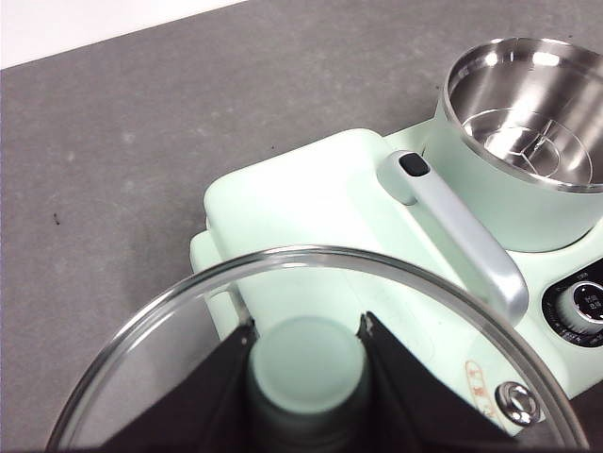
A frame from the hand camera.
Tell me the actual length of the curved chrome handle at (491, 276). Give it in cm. The real-world length of the curved chrome handle at (491, 276) comes to approximately 13.7 centimeters.
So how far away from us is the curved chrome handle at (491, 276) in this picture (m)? In camera coordinates, the curved chrome handle at (491, 276) has a depth of 0.256 meters.
